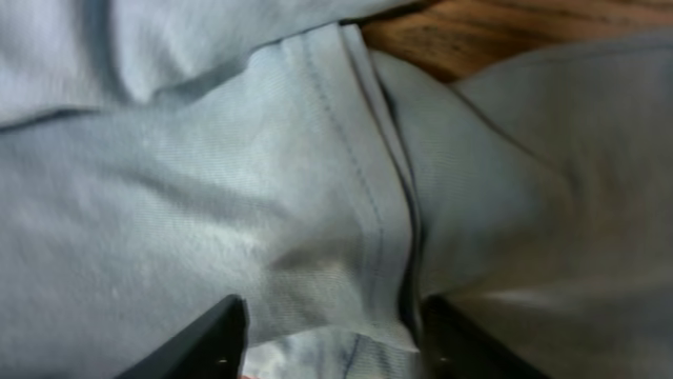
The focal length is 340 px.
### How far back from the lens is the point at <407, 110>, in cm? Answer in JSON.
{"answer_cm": 8.8}

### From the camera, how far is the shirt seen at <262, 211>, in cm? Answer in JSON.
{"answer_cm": 10.3}

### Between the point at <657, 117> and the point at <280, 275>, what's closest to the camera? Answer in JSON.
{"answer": "point at <657, 117>"}

